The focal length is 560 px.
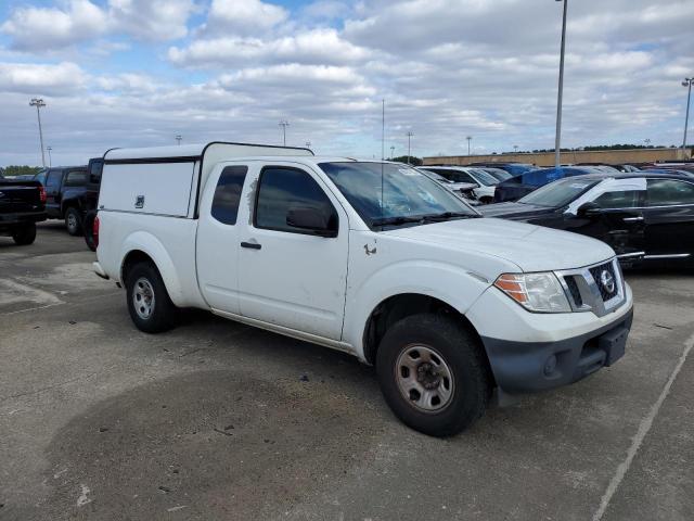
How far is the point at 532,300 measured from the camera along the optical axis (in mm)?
3139

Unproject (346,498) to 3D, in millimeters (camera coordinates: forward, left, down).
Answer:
(2904, 3, 1224)

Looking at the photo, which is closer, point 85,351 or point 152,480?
point 152,480

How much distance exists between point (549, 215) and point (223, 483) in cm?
634

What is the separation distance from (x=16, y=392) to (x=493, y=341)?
356cm

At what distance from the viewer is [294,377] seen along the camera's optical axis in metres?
4.54

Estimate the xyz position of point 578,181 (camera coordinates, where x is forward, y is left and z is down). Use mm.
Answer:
(8703, -3568, -1212)

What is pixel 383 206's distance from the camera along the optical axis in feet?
13.4

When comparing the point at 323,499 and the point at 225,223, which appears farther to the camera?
the point at 225,223

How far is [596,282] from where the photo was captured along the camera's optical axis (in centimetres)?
352

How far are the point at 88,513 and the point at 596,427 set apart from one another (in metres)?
3.04

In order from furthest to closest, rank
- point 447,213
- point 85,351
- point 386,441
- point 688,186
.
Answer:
point 688,186 → point 85,351 → point 447,213 → point 386,441

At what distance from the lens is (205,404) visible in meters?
4.03

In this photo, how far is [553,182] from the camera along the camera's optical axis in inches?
364

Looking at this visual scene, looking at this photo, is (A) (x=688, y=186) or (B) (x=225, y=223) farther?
(A) (x=688, y=186)

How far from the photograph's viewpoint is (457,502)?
2.87 meters

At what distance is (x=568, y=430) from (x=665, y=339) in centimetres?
244

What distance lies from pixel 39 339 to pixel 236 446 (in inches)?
129

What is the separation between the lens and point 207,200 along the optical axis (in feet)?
16.3

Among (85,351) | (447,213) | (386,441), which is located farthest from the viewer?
(85,351)

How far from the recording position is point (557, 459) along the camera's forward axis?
328 cm

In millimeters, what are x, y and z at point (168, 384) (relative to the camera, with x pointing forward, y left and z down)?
(4395, 1388, 966)

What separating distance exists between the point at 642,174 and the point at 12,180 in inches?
492
